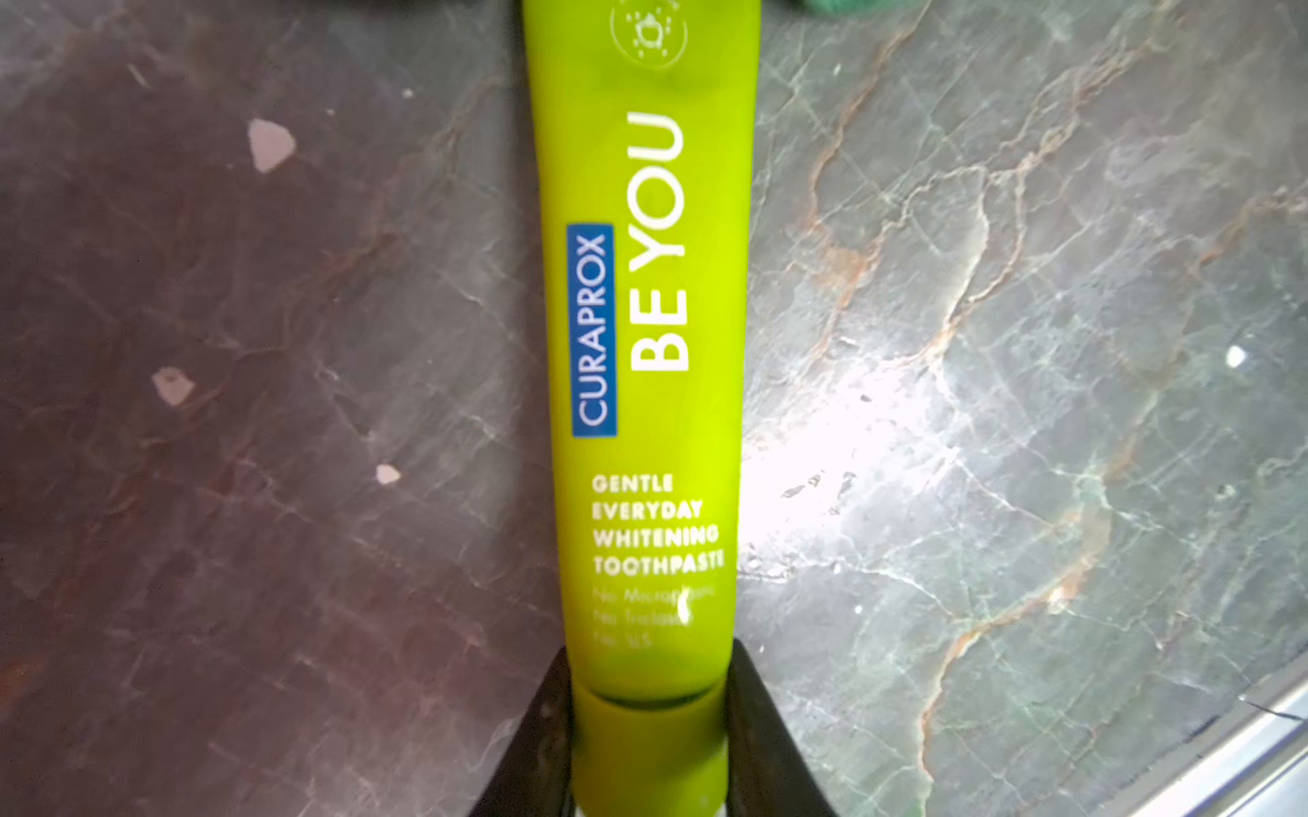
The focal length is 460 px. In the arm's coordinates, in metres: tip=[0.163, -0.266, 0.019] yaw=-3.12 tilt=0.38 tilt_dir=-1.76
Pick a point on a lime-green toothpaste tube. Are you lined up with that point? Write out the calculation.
Lime-green toothpaste tube: pixel (642, 69)
Spot straight below the gripper: (650, 665)
Error right in the picture ≈ -0.002 m
Error up in the picture ≈ 0.103 m
Picture right, in the arm's axes = (cos(yaw), sin(yaw)) = (cos(-3.12), sin(-3.12)) = (-1.000, -0.022)
Picture up, in the arm's axes = (-sin(yaw), cos(yaw)) = (0.022, -1.000)
Move = error right × picture right + error up × picture up = -0.002 × (-1.000, -0.022) + 0.103 × (0.022, -1.000) = (0.004, -0.103) m
Target = tip + move = (0.163, -0.266) + (0.004, -0.103) = (0.167, -0.369) m
Distance to move = √(0.004² + (-0.103)²) = 0.103 m
Lined up (within 0.02 m)? 0.103 ≥ 0.02, so no
